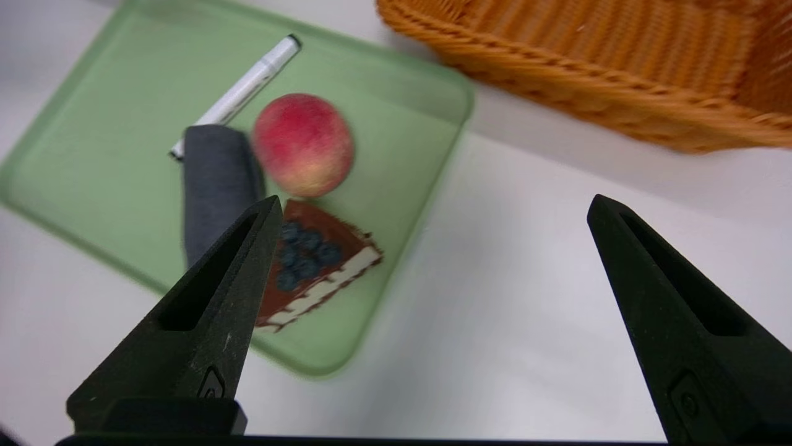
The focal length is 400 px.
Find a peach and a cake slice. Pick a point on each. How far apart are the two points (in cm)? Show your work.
Peach: at (304, 149), depth ≈ 27.0 cm
Cake slice: at (325, 254), depth ≈ 26.0 cm
Difference in the image plane ≈ 7.2 cm
Depth difference = 27.0 - 26.0 = 1.0 cm
Distance = sqrt(difference in the image plane^2 + depth difference^2) = sqrt(7.2^2 + 1.0^2) = 7.3 cm
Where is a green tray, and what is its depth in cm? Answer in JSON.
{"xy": [89, 174], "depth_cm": 36.4}
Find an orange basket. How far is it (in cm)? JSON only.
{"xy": [666, 70], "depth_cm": 30.8}
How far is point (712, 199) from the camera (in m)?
0.290
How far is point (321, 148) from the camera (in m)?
0.276
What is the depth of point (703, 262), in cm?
27.9
